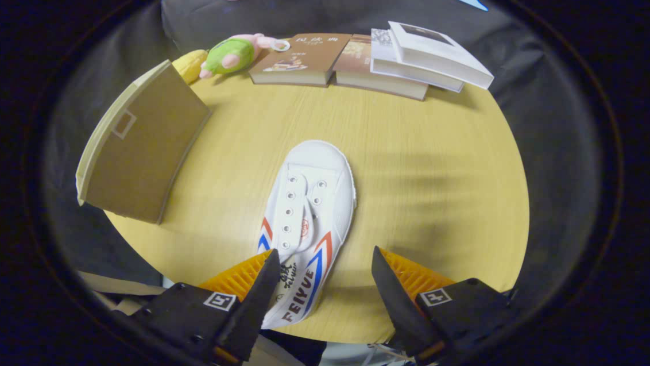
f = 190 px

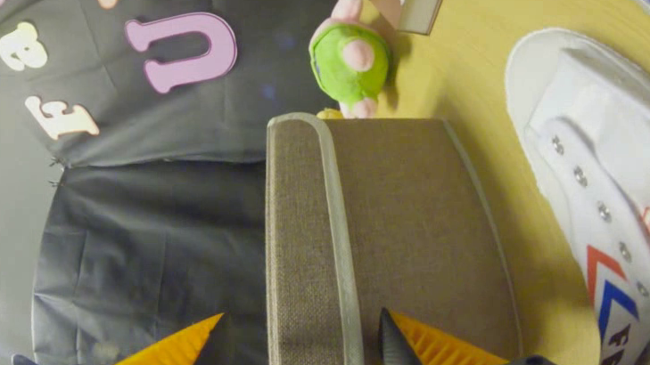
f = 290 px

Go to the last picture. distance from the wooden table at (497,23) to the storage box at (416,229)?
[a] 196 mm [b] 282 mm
a
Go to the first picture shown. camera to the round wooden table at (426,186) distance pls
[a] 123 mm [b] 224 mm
b
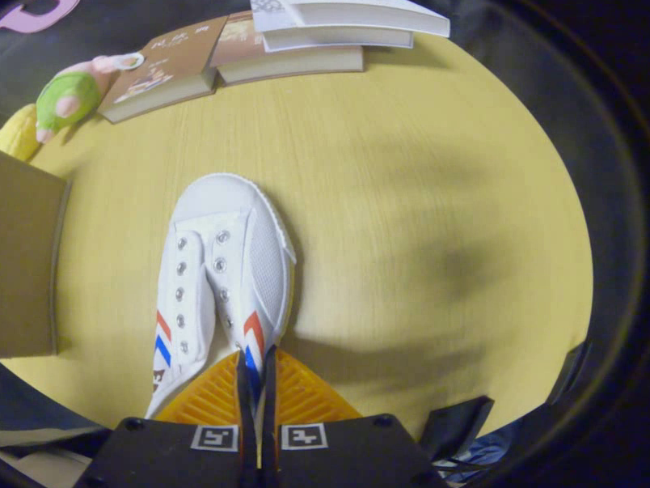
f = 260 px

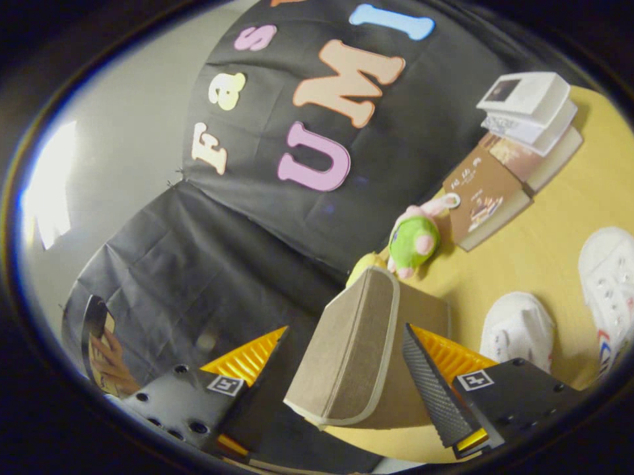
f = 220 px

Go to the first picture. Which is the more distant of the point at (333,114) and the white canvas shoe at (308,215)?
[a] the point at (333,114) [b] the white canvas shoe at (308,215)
a
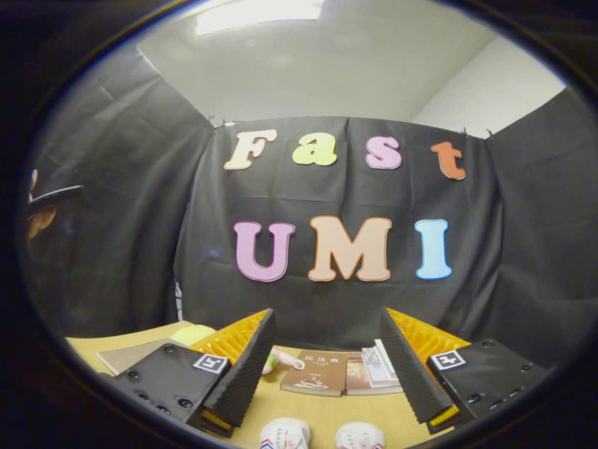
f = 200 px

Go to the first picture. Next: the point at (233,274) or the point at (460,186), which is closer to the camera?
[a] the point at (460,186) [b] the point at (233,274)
b
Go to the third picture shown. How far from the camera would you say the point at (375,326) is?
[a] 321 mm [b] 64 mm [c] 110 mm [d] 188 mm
d
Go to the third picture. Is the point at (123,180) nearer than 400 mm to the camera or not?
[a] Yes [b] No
a
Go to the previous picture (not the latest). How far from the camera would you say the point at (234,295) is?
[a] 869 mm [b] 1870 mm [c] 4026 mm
a
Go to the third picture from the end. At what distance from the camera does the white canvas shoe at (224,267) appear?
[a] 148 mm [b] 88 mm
a
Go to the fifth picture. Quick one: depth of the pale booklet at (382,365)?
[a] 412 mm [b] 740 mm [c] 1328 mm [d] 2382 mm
a
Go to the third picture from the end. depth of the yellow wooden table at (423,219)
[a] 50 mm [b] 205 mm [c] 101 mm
b
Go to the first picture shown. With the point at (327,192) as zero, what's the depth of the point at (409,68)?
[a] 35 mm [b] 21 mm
a
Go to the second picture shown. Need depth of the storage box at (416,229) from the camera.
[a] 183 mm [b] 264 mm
a
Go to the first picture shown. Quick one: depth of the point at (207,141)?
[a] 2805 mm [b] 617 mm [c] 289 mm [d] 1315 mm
c
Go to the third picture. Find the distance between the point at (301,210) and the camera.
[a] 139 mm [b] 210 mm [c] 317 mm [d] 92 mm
b
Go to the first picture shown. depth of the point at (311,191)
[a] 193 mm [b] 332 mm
a
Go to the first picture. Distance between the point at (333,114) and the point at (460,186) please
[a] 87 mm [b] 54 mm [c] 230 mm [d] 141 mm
c
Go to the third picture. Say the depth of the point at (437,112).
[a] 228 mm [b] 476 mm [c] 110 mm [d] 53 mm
a
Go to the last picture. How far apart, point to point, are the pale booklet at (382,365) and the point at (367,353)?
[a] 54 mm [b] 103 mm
b
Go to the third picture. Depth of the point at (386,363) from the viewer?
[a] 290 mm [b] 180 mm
b
